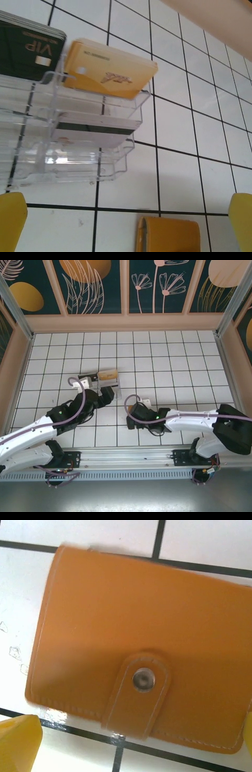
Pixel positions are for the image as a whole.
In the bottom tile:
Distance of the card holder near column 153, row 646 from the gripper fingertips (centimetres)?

3.6 centimetres

